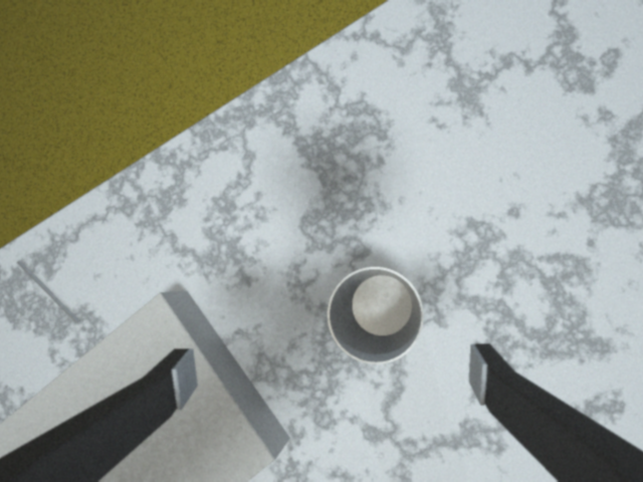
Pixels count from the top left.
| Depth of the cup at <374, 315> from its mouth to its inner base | 3.2 inches |
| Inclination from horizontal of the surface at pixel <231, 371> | 90° |
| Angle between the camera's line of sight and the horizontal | 77° |
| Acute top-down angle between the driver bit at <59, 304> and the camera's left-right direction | 40° |
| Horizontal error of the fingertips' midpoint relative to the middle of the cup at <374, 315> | 0.6 inches |
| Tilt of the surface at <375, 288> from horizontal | 0° |
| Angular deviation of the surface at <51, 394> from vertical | 90° |
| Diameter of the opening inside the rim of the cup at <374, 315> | 2.1 inches |
